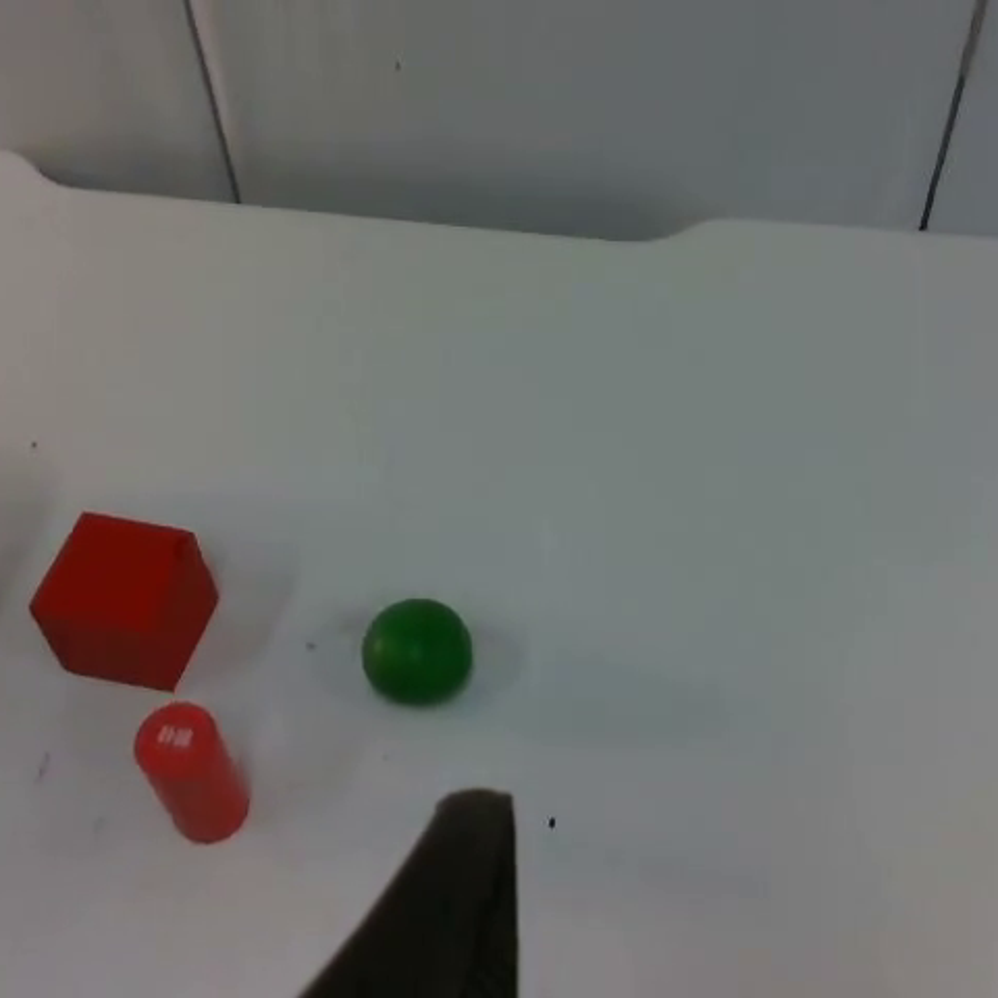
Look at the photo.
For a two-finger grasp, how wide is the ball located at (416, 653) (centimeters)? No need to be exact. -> 4 centimeters
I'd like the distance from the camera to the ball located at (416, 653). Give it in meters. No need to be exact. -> 0.50 meters
